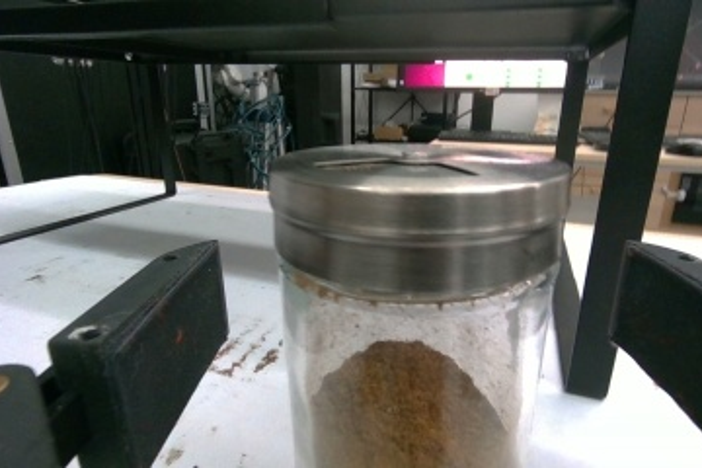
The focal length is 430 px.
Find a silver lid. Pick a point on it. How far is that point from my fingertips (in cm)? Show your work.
Where the fingertips would meet: pixel (411, 258), depth ≈ 11.2 cm
Silver lid: pixel (408, 219), depth ≈ 5.4 cm
Ahead = object depth - fingertip depth = 5.4 - 11.2 = -5.8 cm
Right of the fingertips ≈ -0.5 cm
Down from the fingertips ≈ -0.8 cm
Total distance = √(ahead² + right² + down²) = √((-5.8)² + (-0.5)² + (-0.8)²) = 5.9 cm
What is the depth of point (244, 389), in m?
0.166
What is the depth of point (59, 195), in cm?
46.8
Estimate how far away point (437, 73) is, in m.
1.479
